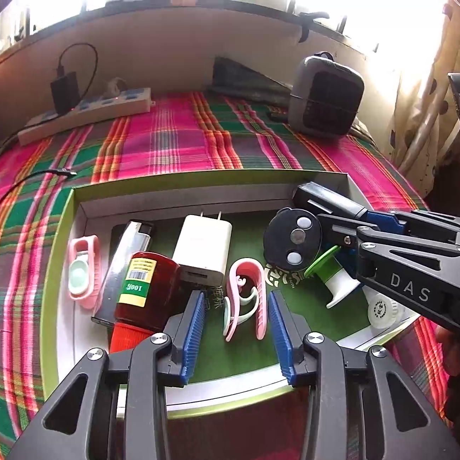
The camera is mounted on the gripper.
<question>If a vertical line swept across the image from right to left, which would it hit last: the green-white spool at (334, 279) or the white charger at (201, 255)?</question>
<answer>the white charger</answer>
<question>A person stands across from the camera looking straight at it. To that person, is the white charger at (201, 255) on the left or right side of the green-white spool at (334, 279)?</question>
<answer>right</answer>
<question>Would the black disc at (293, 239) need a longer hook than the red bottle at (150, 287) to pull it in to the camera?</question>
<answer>yes</answer>
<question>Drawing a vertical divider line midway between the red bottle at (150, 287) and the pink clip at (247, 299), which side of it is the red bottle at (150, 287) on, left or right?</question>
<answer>left</answer>
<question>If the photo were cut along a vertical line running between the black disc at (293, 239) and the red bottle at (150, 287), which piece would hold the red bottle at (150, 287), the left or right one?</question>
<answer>left</answer>
